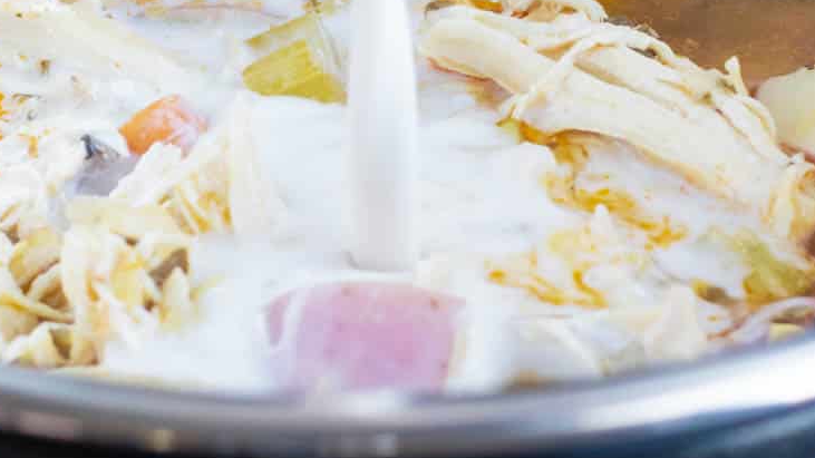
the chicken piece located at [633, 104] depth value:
63.6 centimeters.
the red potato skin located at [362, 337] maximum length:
3.0 centimeters.
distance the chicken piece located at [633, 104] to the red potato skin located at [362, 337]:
10.0 centimeters.
